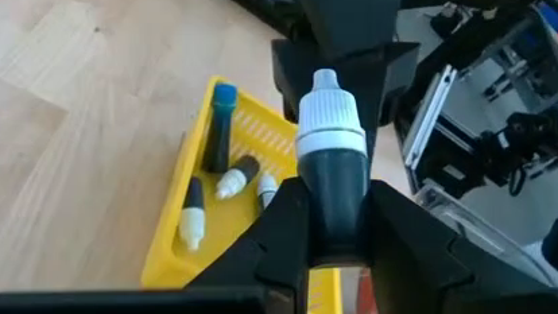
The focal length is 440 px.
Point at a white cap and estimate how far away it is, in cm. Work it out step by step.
Position in the image: (330, 127)
Endpoints: (299, 113), (356, 111)
Size in the image = √((356 − 299)² + (113 − 111)²) = 57 px
True size ≈ 1.4 cm
Distance = focal length × true size / size in the image = 440 × 1.4 / 57 = 10.8 cm
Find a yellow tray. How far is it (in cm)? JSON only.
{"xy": [264, 132], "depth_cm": 34.1}
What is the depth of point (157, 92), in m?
0.349
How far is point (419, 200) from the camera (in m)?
0.310
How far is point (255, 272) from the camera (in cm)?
6.3
